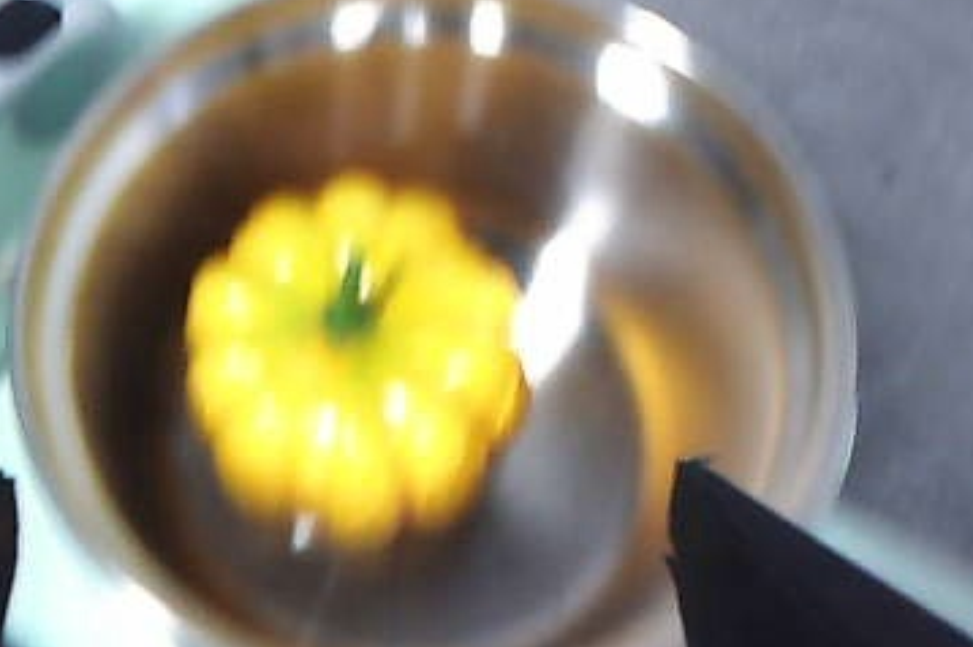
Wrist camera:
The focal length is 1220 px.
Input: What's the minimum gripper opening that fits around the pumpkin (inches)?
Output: 3.0
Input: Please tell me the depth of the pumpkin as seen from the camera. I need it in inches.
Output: 10.3
